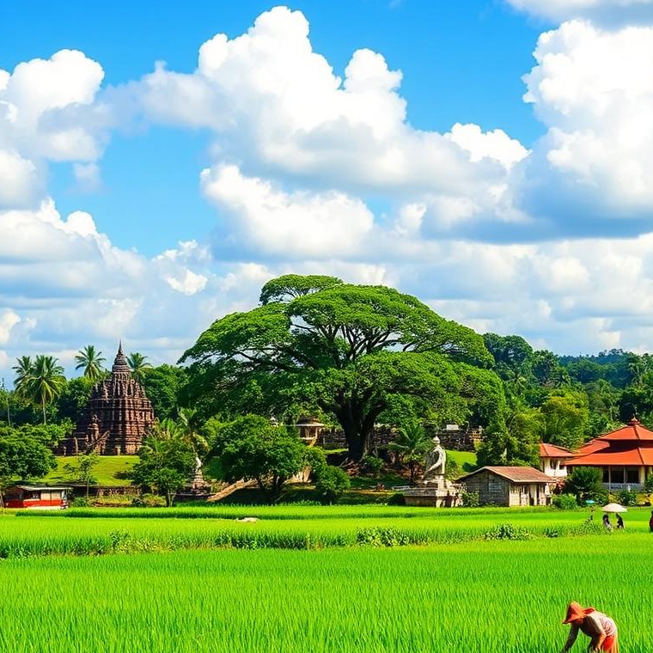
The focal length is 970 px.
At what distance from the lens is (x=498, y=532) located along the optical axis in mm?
32684

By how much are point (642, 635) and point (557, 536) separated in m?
23.8

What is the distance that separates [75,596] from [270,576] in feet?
15.6

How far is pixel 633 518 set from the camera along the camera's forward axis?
146ft

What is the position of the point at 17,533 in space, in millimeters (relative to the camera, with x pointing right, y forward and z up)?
(-9869, 31299, -6615)

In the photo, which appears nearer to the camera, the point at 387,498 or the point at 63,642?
the point at 63,642

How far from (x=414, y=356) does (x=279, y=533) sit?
2516 centimetres

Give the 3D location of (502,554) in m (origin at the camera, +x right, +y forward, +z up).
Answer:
(4.66, 25.51, -6.05)

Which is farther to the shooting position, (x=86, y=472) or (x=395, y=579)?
(x=86, y=472)

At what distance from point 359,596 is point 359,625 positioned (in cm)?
371

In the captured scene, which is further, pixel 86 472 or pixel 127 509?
pixel 86 472

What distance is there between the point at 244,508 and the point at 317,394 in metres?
8.17

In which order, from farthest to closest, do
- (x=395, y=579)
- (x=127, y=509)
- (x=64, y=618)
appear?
(x=127, y=509) → (x=395, y=579) → (x=64, y=618)

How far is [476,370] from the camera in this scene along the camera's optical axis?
2277 inches

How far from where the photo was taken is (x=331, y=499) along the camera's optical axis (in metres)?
53.1

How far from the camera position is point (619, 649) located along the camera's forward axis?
387 inches

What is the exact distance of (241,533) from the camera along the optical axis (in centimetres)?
3094

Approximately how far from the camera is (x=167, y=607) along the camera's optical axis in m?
14.2

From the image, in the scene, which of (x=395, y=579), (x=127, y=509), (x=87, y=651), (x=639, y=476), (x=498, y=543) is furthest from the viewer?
(x=639, y=476)

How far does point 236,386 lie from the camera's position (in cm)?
5717

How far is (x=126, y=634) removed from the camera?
11.3 m

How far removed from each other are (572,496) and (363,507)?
12327 mm

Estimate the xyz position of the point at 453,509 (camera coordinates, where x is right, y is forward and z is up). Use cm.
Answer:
(667, 5078, -962)
